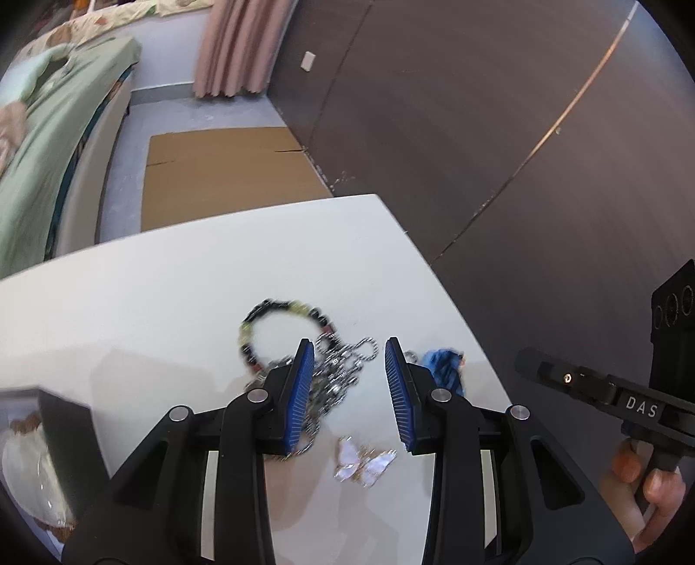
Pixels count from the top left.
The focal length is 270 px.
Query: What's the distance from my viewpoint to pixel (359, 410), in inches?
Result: 6.5 in.
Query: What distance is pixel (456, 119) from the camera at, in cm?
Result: 51.4 cm.
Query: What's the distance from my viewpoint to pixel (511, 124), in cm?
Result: 41.0 cm.
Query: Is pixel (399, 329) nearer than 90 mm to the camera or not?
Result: No.
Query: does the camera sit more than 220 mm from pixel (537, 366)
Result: No.
